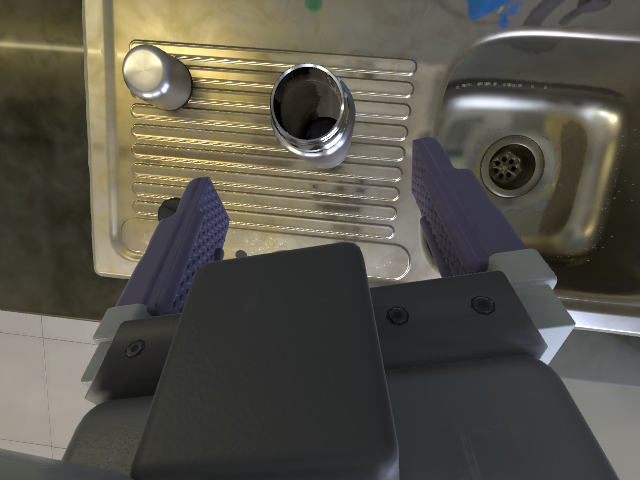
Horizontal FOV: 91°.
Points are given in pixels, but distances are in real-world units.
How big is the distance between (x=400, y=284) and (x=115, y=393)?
6.6cm

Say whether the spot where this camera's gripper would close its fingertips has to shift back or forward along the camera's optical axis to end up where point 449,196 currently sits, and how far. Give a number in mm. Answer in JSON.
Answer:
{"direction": "back", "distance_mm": 47}

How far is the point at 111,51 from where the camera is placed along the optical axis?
42.9cm

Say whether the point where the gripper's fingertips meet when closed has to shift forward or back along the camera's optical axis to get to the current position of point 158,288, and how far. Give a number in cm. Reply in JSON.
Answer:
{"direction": "back", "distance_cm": 5.4}

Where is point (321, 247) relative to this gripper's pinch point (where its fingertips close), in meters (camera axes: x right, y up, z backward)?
(0.004, -0.029, 0.099)

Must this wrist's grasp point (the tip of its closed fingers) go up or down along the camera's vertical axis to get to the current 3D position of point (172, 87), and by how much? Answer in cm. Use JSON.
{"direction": "up", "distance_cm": 15.9}

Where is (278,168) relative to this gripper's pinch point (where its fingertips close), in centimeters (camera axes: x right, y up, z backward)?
(-5.4, 7.1, -28.4)

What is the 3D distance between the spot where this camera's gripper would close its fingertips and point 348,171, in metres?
0.29

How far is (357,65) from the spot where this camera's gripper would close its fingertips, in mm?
326

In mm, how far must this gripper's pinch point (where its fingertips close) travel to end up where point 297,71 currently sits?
105

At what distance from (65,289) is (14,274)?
8.4 cm

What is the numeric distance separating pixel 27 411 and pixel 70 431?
23.7cm

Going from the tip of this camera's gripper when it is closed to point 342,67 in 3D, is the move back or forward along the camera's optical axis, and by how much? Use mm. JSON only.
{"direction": "forward", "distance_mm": 255}

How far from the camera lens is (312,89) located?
11.12 inches

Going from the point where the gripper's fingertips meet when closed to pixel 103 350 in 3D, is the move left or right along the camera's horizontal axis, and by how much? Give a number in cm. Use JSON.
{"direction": "left", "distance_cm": 5.7}

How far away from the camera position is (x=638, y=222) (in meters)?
0.52

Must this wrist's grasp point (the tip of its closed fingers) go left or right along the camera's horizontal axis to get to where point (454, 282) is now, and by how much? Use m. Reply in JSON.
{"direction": "right", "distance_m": 0.034}

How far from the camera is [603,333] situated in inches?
17.51

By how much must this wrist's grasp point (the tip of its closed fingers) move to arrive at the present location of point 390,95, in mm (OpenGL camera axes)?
(95, 160, -258)

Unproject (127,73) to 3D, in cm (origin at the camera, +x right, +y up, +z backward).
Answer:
(-22.9, 19.8, -37.9)
